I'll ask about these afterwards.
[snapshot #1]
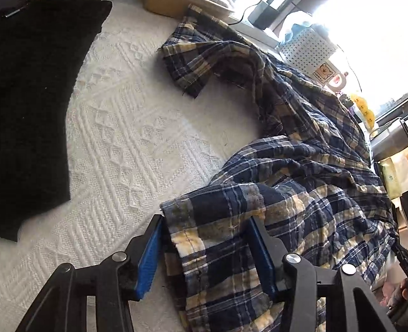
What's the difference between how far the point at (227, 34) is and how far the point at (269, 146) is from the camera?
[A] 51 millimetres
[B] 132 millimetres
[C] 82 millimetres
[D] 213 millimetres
C
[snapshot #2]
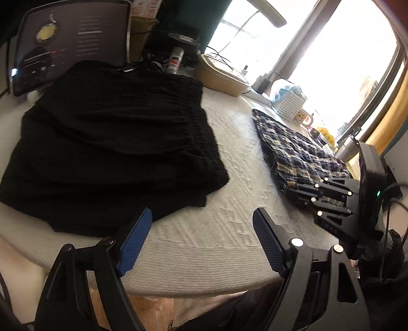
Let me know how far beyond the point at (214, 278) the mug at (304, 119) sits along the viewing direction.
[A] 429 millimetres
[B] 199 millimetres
A
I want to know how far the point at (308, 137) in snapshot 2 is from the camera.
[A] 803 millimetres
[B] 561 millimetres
B
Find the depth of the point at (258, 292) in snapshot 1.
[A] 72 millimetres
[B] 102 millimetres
B
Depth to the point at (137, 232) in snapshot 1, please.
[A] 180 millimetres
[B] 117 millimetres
B
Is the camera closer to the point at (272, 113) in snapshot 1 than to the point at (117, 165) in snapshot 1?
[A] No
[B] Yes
A
